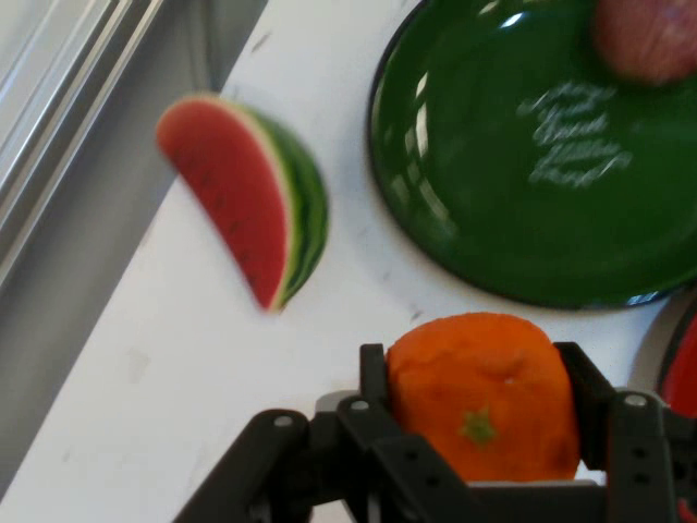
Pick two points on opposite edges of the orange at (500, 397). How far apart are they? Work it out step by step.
True size ~ 4.2 cm
Opposite edges: (393, 408), (571, 391)
Apparent size = sqrt((571 - 393)**2 + (408 - 391)**2) = 179 px
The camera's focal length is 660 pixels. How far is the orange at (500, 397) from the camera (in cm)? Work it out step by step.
Distance from the camera = focal length * true size / apparent size = 660 * 4.2 / 179 = 15.5 cm
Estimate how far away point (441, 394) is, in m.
0.154
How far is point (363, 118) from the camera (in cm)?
42.5
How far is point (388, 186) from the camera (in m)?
0.377
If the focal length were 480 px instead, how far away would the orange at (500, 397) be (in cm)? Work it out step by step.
Distance from the camera = focal length * true size / apparent size = 480 * 4.2 / 179 = 11.3 cm
